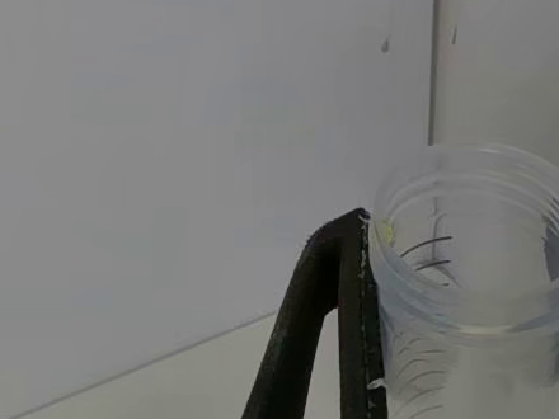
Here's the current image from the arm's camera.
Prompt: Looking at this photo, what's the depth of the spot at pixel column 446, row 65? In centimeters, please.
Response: 29.1 cm.

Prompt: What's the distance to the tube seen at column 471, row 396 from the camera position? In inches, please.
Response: 5.9 in.

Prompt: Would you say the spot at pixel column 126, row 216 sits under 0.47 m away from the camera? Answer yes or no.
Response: Yes.

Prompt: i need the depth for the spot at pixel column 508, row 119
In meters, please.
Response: 0.260 m.

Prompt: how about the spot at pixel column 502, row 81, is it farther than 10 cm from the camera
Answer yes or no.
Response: Yes.

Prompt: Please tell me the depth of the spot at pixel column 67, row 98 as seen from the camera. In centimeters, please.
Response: 25.2 cm.

